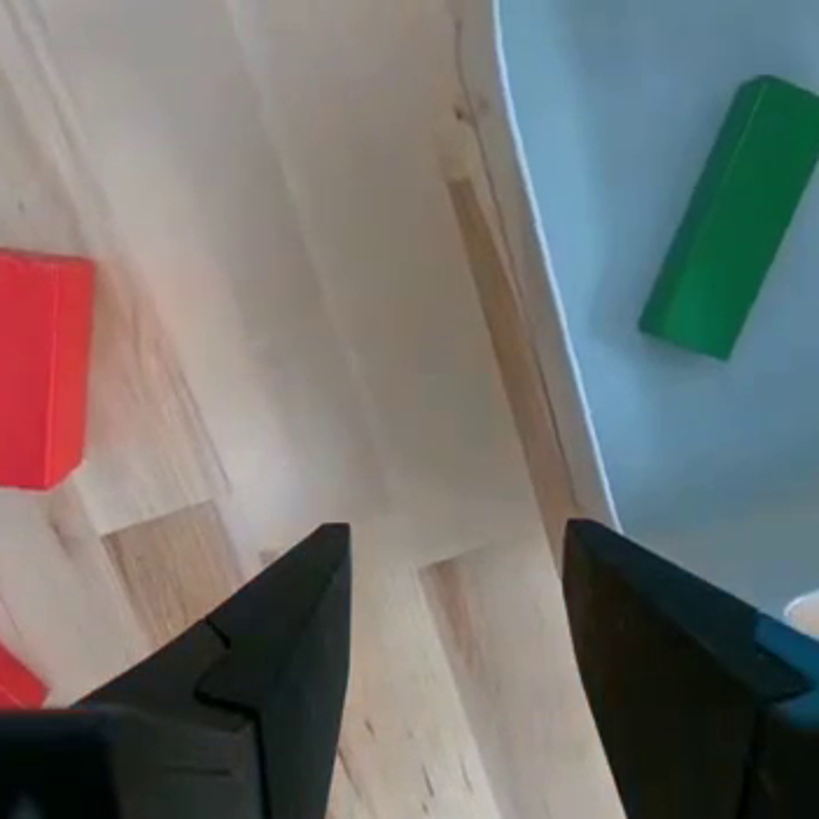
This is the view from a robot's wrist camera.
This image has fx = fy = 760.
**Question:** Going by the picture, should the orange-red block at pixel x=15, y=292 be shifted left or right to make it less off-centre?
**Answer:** right

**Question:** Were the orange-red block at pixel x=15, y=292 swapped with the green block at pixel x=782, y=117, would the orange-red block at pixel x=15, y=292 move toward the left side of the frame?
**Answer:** no

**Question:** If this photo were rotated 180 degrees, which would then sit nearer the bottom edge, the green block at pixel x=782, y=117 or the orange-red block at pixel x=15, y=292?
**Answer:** the green block

